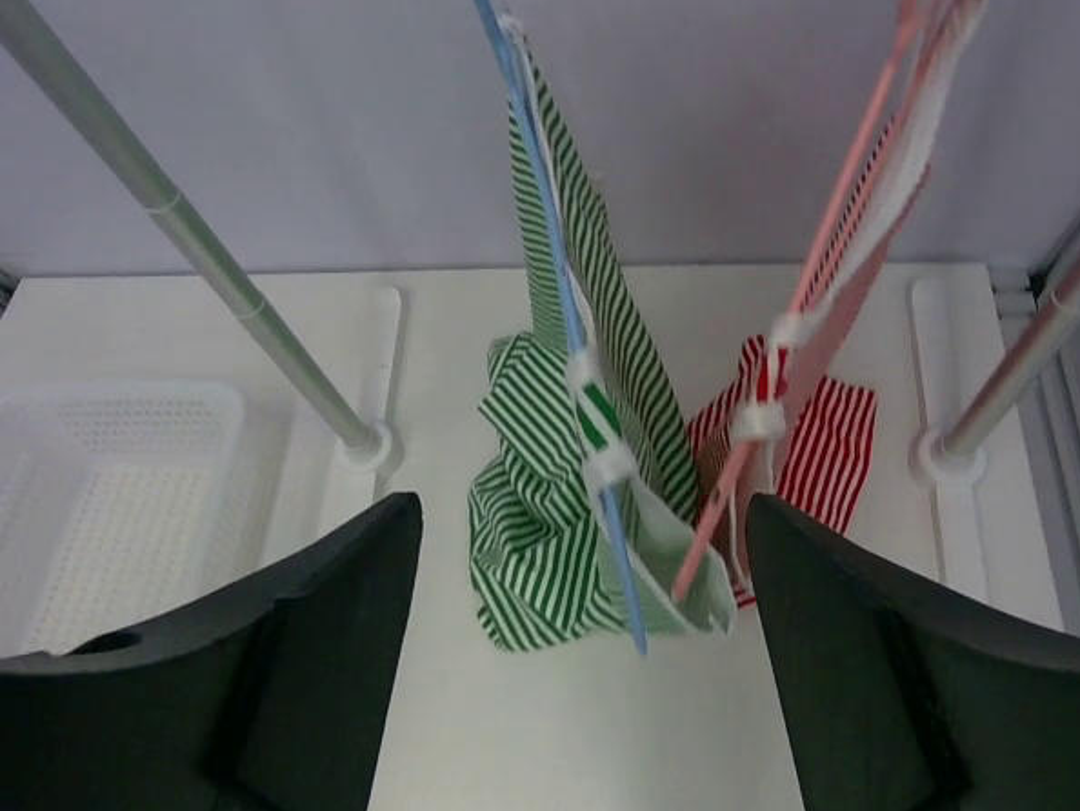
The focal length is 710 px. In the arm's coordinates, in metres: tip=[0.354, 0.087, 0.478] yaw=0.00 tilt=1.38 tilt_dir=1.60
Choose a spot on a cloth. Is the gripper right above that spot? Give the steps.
Cloth: at (542, 570)
Spot straight below the gripper: (662, 725)
Offset right in the image ≈ -0.082 m
Offset up in the image ≈ 0.102 m
Image right, in the arm's axes = (cos(yaw), sin(yaw)) = (cos(0.00), sin(0.00)) = (1.000, 0.000)
Image up, in the arm's axes = (-sin(yaw), cos(yaw)) = (0.000, 1.000)
Move = offset right × image right + offset up × image up = -0.082 × (1.000, 0.000) + 0.102 × (0.000, 1.000) = (-0.082, 0.102) m
Goal = tip + move = (0.354, 0.087) + (-0.082, 0.102) = (0.272, 0.189) m
Distance to move = √((-0.082)² + 0.102²) = 0.131 m
Lined up (within 0.02 m)? 0.131 ≥ 0.02, so no
